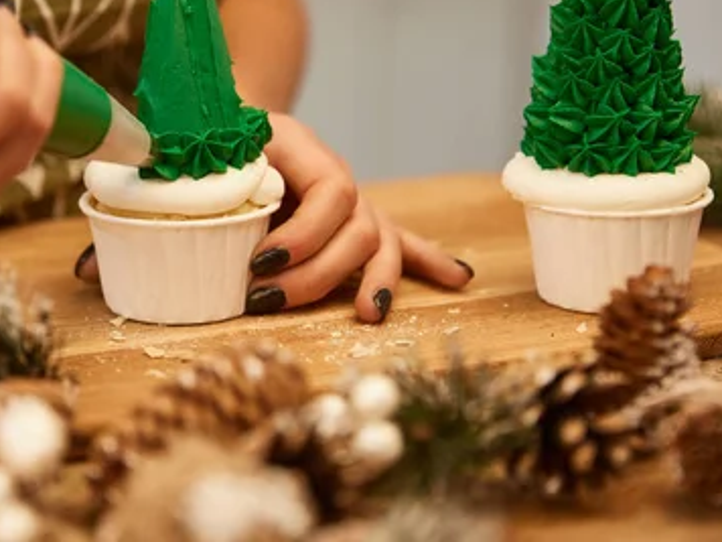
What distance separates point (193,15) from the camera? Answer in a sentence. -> Its depth is about 84.0 cm.
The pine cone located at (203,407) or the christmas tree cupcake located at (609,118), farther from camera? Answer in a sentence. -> The christmas tree cupcake, it's more distant.
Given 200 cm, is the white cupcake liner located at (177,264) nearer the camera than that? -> Yes.
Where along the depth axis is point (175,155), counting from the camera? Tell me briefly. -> Somewhere near 82.9 cm.
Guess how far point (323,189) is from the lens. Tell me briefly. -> 87.6 cm.
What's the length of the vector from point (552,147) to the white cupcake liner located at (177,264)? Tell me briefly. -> Looks like 14.4 cm.
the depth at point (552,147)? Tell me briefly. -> Maybe 85.1 cm.
